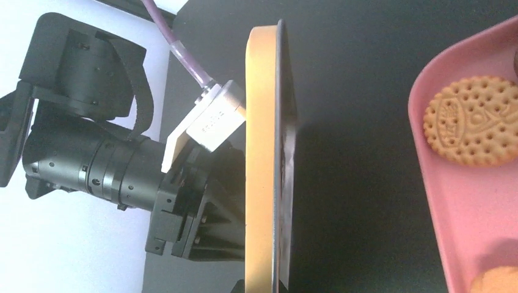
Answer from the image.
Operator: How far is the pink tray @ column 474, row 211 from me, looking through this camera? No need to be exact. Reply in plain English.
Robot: Seen from the camera, the pink tray @ column 474, row 211 lies at a depth of 14 cm.
